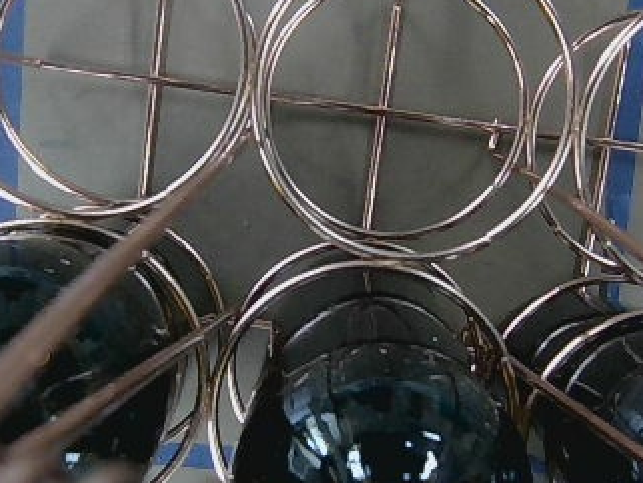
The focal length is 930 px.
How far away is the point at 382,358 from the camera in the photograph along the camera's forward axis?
21.0 cm

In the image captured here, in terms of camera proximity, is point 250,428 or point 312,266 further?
point 312,266

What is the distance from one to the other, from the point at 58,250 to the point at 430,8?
0.639 feet

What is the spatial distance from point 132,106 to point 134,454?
7.18 inches

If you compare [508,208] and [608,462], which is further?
[508,208]

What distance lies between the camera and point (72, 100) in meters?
0.358

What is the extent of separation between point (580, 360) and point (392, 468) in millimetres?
88

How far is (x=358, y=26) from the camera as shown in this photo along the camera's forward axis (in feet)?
1.166

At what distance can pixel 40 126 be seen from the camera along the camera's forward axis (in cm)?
35.9

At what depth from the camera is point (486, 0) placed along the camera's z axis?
0.355m

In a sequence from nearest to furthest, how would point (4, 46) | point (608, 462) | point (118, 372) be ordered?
point (118, 372) < point (608, 462) < point (4, 46)

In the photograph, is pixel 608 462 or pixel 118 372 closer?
pixel 118 372

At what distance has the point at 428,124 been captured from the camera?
35.9 centimetres

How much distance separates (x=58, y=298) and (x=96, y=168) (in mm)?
171

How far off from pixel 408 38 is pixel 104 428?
213mm

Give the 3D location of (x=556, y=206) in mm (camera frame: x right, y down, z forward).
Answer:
(91, -13, 359)

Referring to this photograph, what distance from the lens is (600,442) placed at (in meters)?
0.226

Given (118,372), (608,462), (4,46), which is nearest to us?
(118,372)

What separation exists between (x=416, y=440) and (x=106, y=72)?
218 mm

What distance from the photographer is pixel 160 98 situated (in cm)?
35.8

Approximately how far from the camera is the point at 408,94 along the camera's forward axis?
0.358m

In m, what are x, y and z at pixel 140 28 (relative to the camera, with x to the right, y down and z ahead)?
(-0.068, -0.080, 0.355)

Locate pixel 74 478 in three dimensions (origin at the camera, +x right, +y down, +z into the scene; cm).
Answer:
(-5.2, 5.0, 19.4)
